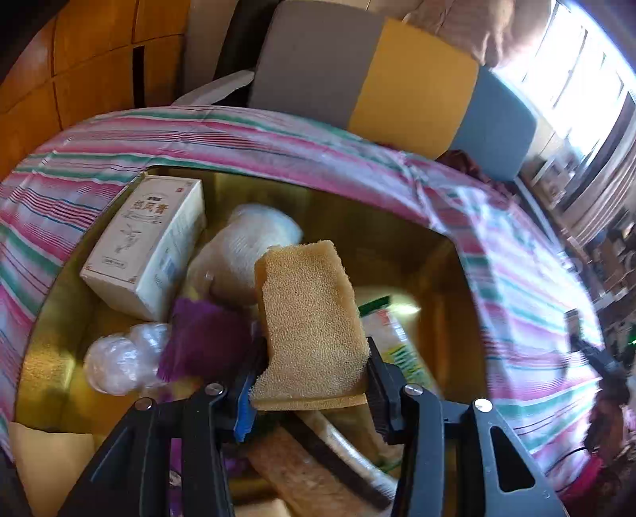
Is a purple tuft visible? yes
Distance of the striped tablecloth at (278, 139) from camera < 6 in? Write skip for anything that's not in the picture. no
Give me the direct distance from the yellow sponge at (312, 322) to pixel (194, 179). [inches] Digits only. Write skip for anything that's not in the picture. 5.2
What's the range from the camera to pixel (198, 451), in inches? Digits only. 1.8
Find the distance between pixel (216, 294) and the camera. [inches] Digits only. 5.3
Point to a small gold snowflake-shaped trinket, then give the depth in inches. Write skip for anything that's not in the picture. skip
